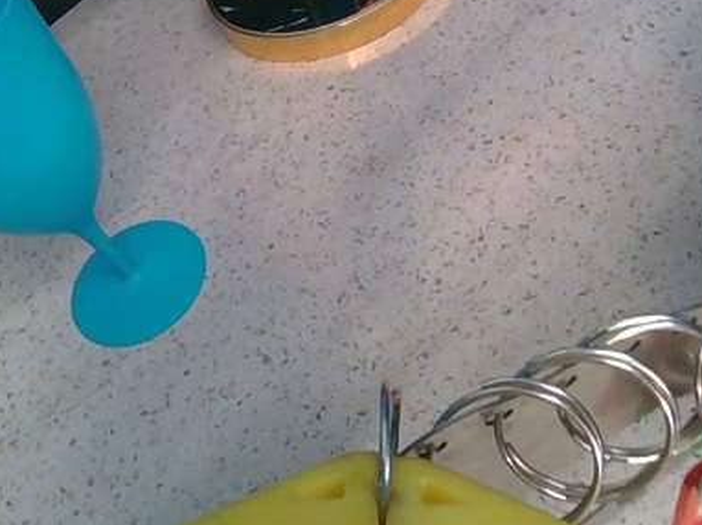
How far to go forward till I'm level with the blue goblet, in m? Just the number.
0.164
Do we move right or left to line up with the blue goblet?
left
